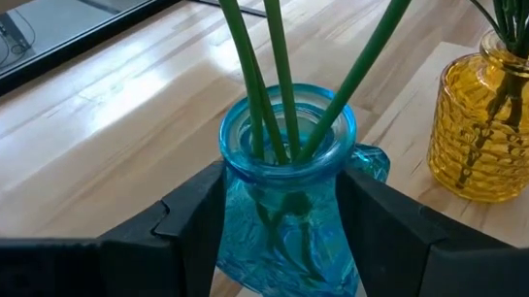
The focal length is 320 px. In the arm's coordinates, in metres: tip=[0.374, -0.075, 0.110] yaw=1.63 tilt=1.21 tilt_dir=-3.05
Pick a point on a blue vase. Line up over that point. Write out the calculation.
Blue vase: at (284, 252)
Going straight down, the gripper lands at: (286, 179)
Gap right in the image ≈ -0.002 m
Gap up in the image ≈ -0.015 m
Image right, in the arm's axes = (cos(yaw), sin(yaw)) = (cos(1.63), sin(1.63)) = (-0.059, 0.998)
Image up, in the arm's axes = (-sin(yaw), cos(yaw)) = (-0.998, -0.059)
Move = gap right × image right + gap up × image up = -0.002 × (-0.059, 0.998) + (-0.015) × (-0.998, -0.059) = (0.015, -0.001) m
New position = tip + move = (0.374, -0.075) + (0.015, -0.001) = (0.389, -0.076) m
Length of the move = √(0.015² + (-0.001)²) = 0.015 m
Lined up already (within 0.02 m)? 0.015 < 0.02, so yes
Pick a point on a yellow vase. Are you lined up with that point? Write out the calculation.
Yellow vase: at (489, 152)
Going straight down, the gripper lands at: (286, 179)
Gap right in the image ≈ 0.119 m
Gap up in the image ≈ 0.054 m
Image right, in the arm's axes = (cos(yaw), sin(yaw)) = (cos(1.63), sin(1.63)) = (-0.059, 0.998)
Image up, in the arm's axes = (-sin(yaw), cos(yaw)) = (-0.998, -0.059)
Move = gap right × image right + gap up × image up = 0.119 × (-0.059, 0.998) + 0.054 × (-0.998, -0.059) = (-0.061, 0.116) m
New position = tip + move = (0.374, -0.075) + (-0.061, 0.116) = (0.313, 0.041) m
Length of the move = √((-0.061)² + 0.116²) = 0.131 m
Lined up (within 0.02 m)? 0.131 ≥ 0.02, so no
